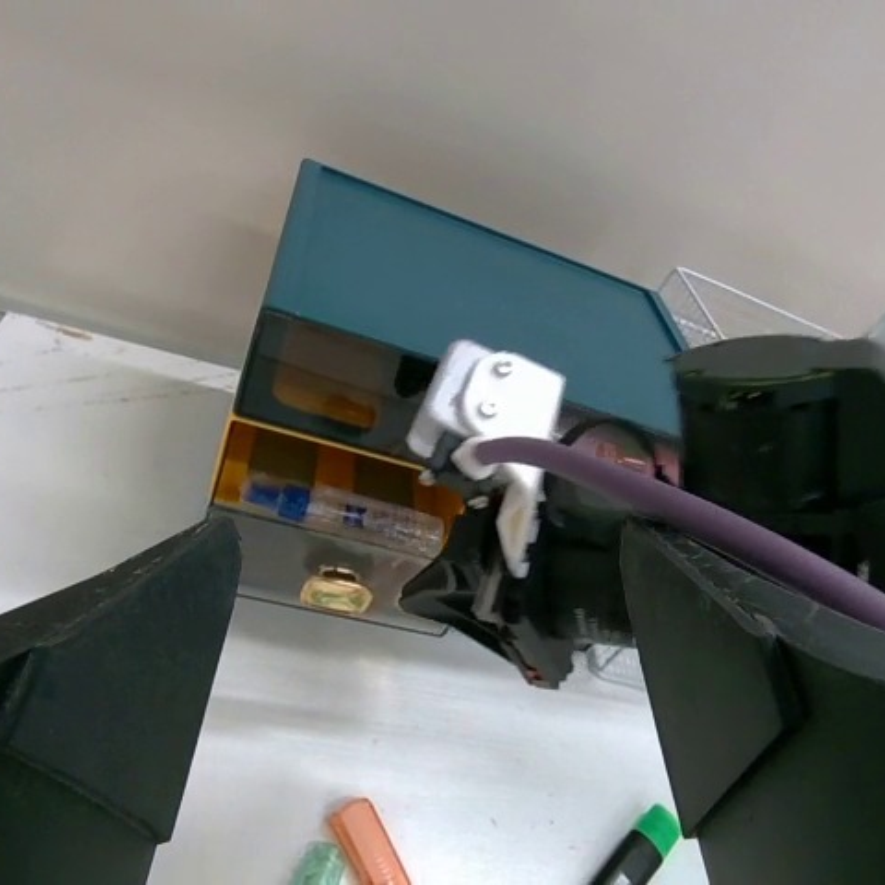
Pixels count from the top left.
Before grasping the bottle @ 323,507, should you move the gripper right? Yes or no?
no

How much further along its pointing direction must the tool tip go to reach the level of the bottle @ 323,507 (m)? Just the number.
0.177

